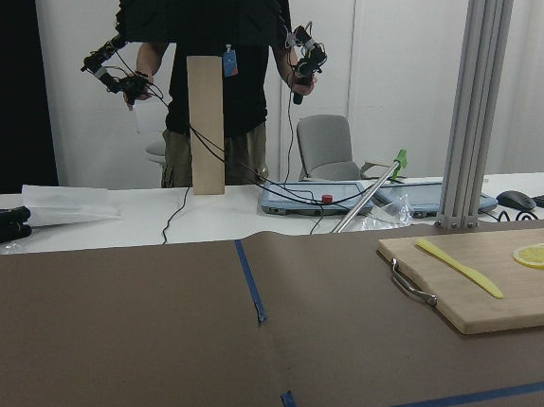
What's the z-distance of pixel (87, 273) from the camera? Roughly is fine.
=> 62 centimeters
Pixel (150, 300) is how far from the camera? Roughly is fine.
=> 55 centimeters
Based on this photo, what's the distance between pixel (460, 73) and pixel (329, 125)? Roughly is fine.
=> 150 centimeters
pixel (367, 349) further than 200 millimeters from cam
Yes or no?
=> yes
